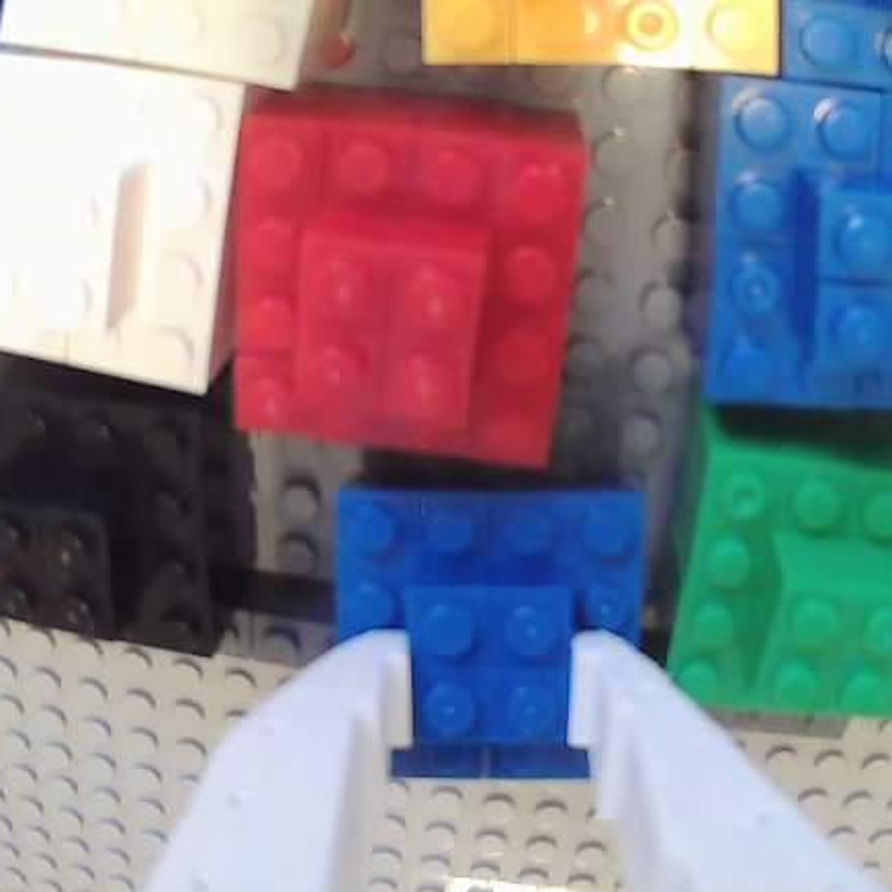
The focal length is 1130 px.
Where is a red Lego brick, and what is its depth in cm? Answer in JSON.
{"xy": [408, 224], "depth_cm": 10.1}
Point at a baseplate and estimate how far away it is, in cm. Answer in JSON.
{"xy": [3, 768], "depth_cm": 17.6}
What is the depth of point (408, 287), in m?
0.097
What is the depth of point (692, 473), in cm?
12.0
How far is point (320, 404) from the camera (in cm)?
10.7
